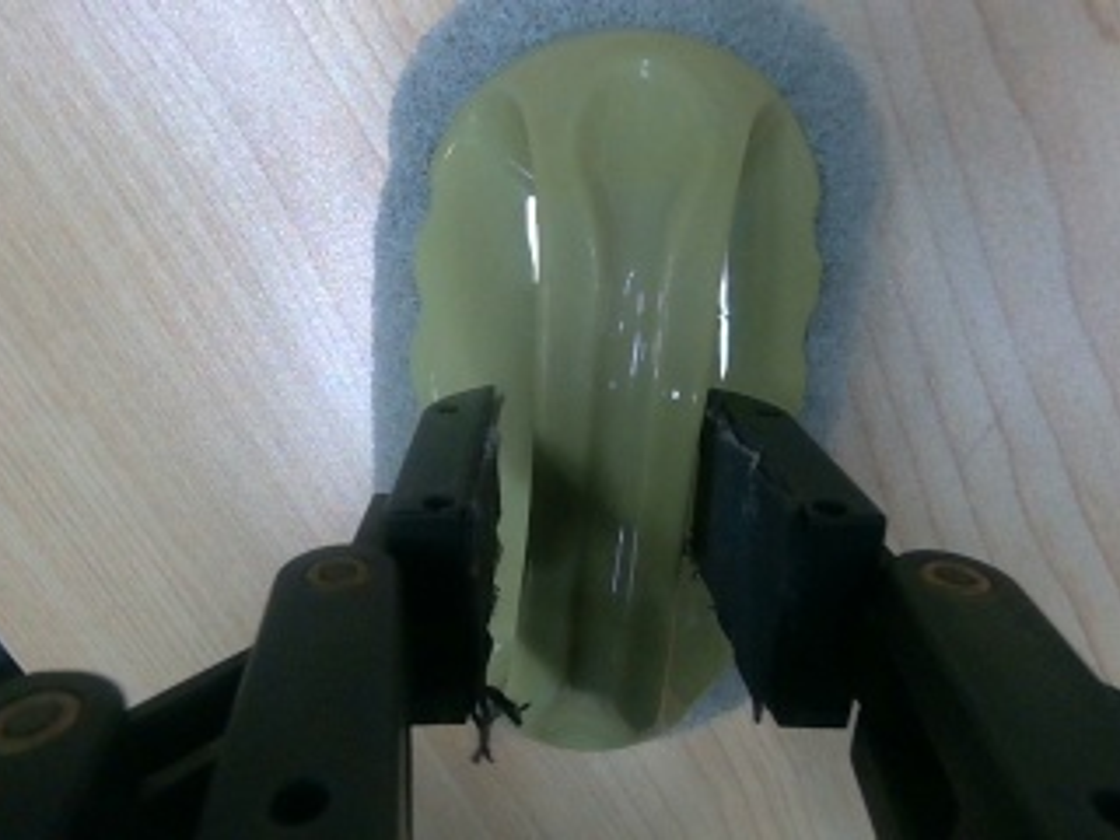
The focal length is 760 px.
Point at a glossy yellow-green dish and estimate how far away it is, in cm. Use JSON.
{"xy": [621, 257], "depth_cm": 9.0}
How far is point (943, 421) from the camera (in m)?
0.148
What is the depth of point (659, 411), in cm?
9.3
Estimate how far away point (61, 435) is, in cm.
16.1
